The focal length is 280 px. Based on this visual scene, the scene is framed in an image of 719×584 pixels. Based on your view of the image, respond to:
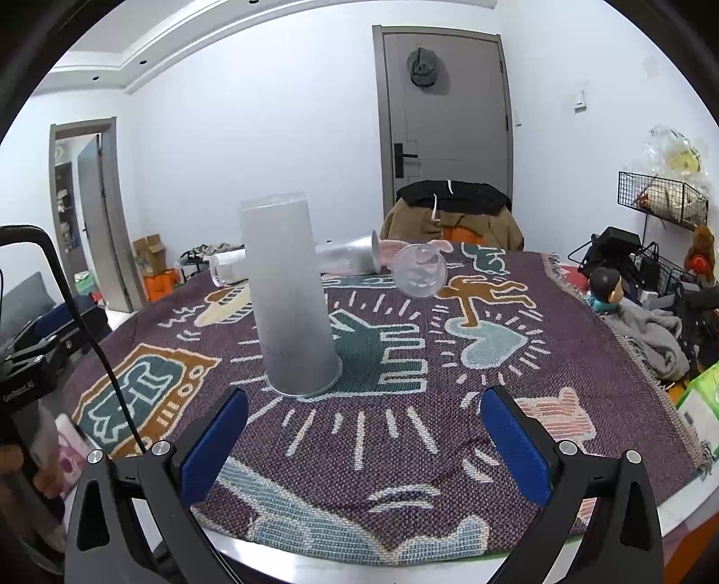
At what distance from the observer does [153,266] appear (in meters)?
2.04

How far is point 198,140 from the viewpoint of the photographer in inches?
63.02

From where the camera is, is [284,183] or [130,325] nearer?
[130,325]

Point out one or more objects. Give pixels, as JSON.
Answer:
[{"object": "small clear cup", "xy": [419, 271]}]

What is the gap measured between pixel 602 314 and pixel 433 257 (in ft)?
1.01

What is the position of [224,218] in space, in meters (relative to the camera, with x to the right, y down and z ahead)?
(-1.100, -0.714, 1.901)

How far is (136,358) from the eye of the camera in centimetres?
30.5

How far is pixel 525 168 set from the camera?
51.49 inches

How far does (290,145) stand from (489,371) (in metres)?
1.90

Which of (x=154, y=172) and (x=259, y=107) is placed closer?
(x=259, y=107)

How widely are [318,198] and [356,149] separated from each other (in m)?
0.42

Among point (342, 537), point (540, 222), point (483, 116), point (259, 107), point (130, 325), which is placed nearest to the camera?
point (342, 537)

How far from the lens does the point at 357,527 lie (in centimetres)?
14.1

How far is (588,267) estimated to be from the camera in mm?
423

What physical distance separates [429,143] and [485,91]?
0.58 m

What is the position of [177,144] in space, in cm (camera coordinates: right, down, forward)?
(-155.4, -136.7, 161.2)

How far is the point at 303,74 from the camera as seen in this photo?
1.34 meters

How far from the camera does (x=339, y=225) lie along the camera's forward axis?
1851 mm
